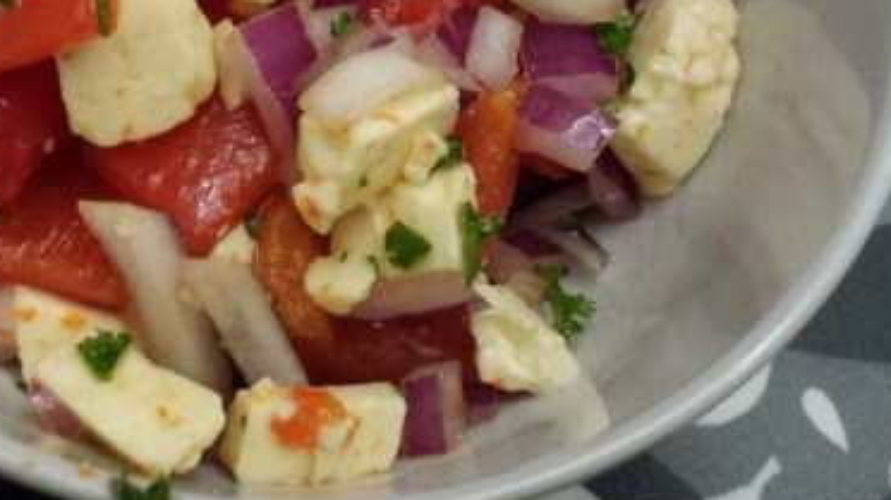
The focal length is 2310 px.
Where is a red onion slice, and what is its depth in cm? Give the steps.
Pixel: (413, 295)
Edges: (350, 309), (468, 285)
Span in the image = √((468 - 350)² + (309 - 285)²) = 120 px
Real span ≈ 1.3 cm
Depth = focal length × real span / span in the image = 2310 × 1.3 / 120 = 25.0 cm
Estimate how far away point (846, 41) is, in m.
0.26
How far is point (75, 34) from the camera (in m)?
0.24
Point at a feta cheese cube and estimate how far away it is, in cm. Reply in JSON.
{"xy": [676, 87], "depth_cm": 26.0}
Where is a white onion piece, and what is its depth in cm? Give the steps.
Pixel: (156, 290)
Edges: (106, 202), (221, 393)
Span in the image = √((221 - 106)² + (393 - 202)²) = 223 px
Real span ≈ 2.4 cm
Depth = focal length × real span / span in the image = 2310 × 2.4 / 223 = 24.9 cm
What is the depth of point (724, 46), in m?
0.27
